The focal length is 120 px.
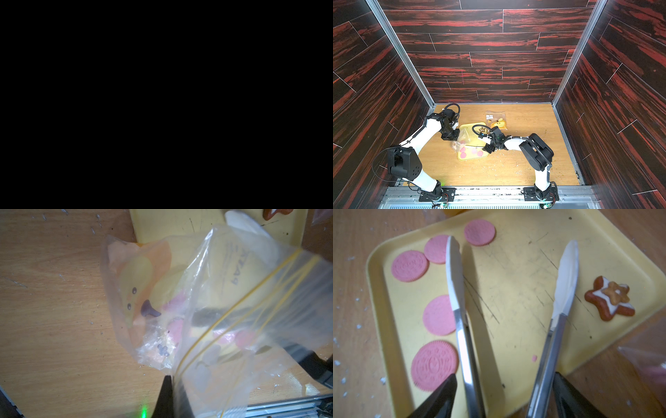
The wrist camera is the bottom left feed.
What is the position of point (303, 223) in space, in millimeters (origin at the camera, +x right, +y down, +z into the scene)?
(189, -123, 166)

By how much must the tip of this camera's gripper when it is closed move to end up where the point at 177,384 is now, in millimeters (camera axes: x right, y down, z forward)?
(4, -5, -14)

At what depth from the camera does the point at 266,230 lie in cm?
16.4

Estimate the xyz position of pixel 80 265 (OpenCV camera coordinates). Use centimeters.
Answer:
(-12.2, -6.2, 15.7)

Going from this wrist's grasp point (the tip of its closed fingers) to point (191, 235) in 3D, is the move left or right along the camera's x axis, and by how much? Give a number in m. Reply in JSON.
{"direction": "right", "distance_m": 0.027}

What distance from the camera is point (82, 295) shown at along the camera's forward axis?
17.1 centimetres

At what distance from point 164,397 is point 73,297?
18.5cm

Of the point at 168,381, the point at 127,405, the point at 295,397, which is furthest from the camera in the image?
the point at 295,397

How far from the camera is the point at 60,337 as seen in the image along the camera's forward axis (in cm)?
19.0

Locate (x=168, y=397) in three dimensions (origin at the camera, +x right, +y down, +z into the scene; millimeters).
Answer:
(-1, 47, 71)

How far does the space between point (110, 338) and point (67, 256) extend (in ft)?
0.410

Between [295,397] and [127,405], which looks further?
[295,397]

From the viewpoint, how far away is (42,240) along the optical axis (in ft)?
0.468

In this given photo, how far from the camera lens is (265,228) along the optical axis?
0.535 ft

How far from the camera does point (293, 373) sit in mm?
296

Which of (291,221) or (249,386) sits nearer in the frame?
(291,221)

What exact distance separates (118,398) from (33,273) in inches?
10.01

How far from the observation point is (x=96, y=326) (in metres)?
0.191

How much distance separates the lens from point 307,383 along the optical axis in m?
0.316

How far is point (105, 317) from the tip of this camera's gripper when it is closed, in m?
0.147

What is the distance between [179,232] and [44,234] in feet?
0.540

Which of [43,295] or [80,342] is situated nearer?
[43,295]

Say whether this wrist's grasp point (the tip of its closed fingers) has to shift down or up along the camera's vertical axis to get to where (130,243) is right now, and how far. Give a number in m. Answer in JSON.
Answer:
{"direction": "up", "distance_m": 0.138}

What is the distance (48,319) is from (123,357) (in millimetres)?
126

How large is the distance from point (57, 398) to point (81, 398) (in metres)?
0.044

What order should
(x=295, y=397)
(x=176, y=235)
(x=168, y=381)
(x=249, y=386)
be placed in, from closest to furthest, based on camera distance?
(x=168, y=381)
(x=176, y=235)
(x=249, y=386)
(x=295, y=397)

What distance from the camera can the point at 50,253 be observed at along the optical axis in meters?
0.148
